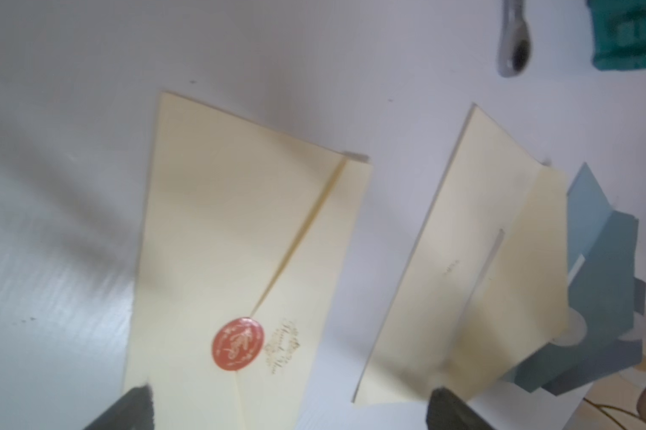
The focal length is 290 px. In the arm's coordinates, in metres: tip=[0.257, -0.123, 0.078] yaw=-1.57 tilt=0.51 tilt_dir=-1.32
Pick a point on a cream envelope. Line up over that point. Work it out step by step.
Cream envelope: at (253, 201)
Spot straight below the gripper: (229, 302)
Error right in the image ≈ 0.016 m
Error up in the image ≈ 0.050 m
Image right, in the arm's axes = (cos(yaw), sin(yaw)) = (cos(-1.57), sin(-1.57)) = (0.001, -1.000)
Image up, in the arm's axes = (-sin(yaw), cos(yaw)) = (1.000, 0.001)
Move = error right × image right + error up × image up = 0.016 × (0.001, -1.000) + 0.050 × (1.000, 0.001) = (0.050, -0.016) m
Target = tip + move = (0.257, -0.123) + (0.050, -0.016) = (0.307, -0.139) m
Length of the move = √(0.050² + (-0.016)²) = 0.052 m
Lined up before the move (within 0.02 m)? 0.052 ≥ 0.02, so no
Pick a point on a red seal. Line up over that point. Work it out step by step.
Red seal: at (239, 339)
Spot straight below the gripper: (229, 302)
Error right in the image ≈ 0.003 m
Error up in the image ≈ -0.023 m
Image right, in the arm's axes = (cos(yaw), sin(yaw)) = (cos(-1.57), sin(-1.57)) = (0.001, -1.000)
Image up, in the arm's axes = (-sin(yaw), cos(yaw)) = (1.000, 0.001)
Move = error right × image right + error up × image up = 0.003 × (0.001, -1.000) + (-0.023) × (1.000, 0.001) = (-0.023, -0.003) m
Target = tip + move = (0.257, -0.123) + (-0.023, -0.003) = (0.234, -0.126) m
Length of the move = √((-0.023)² + (-0.003)²) = 0.023 m
Lined up before the move (within 0.02 m)? 0.023 ≥ 0.02, so no
